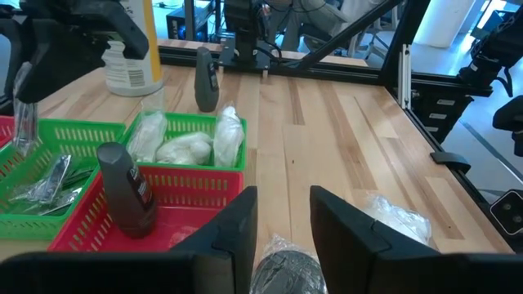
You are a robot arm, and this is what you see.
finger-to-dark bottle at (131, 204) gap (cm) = 19
